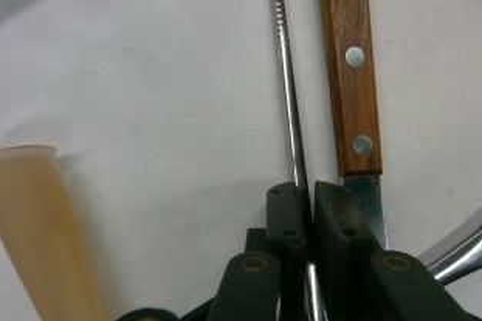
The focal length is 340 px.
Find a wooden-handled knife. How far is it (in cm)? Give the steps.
Location: (351, 86)
Opposite edges: (333, 126), (378, 122)
Apparent size = √((378 - 333)² + (126 - 122)²) = 45 px
Real size ≈ 1.4 cm
Depth = focal length × real size / apparent size = 340 × 1.4 / 45 = 10.6 cm
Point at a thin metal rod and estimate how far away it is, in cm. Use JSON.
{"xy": [290, 117], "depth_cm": 11.1}
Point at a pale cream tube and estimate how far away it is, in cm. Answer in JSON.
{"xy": [37, 233], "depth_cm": 9.0}
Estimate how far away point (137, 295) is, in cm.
10.5
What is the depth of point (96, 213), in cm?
10.4
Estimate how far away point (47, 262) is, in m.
0.091
